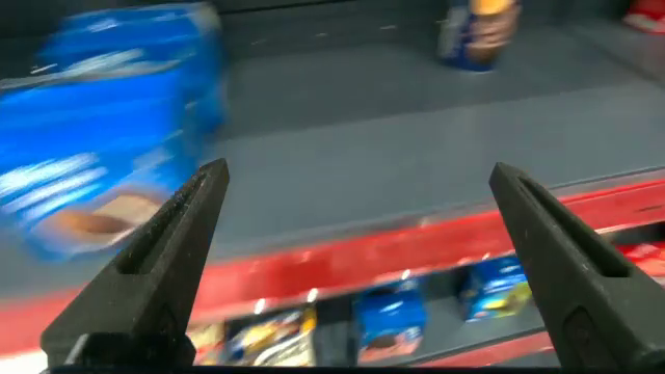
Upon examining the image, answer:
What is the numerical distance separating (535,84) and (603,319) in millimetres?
372

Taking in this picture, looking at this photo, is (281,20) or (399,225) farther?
(281,20)

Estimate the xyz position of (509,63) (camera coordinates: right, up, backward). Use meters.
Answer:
(0.210, 0.149, -0.407)

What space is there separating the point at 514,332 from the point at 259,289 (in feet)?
1.751

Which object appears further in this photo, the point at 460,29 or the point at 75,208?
the point at 460,29

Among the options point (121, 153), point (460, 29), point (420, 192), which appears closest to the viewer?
point (121, 153)

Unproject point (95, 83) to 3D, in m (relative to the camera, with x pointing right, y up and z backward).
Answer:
(-0.151, 0.068, -0.218)

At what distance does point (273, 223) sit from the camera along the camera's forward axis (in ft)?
0.819

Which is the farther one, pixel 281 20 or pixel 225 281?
pixel 281 20

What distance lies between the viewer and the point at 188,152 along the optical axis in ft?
0.704

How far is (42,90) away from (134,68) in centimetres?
5.5

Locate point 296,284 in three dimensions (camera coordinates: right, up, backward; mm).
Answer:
(-26, -69, -251)

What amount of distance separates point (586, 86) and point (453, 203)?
0.245 meters

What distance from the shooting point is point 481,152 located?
0.987ft

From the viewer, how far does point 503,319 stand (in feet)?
1.986

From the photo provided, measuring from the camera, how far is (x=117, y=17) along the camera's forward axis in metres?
0.317

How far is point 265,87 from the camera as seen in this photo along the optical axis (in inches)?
15.00

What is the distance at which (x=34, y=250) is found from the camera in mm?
232

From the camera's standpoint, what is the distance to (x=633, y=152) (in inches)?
11.61

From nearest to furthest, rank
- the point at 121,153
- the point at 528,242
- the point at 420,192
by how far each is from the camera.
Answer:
the point at 528,242 → the point at 121,153 → the point at 420,192

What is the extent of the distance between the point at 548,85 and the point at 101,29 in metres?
0.444

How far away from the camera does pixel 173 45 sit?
0.284 metres

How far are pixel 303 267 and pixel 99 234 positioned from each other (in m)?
0.140
